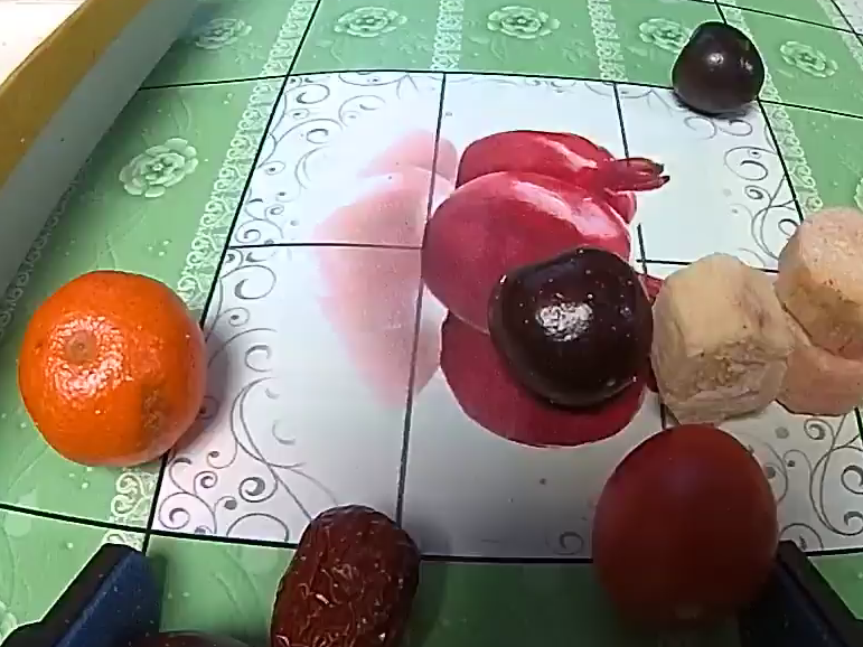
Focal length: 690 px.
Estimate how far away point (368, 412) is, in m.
0.13
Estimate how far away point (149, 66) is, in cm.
18.3
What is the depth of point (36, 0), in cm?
20.3
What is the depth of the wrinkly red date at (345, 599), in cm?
9.9
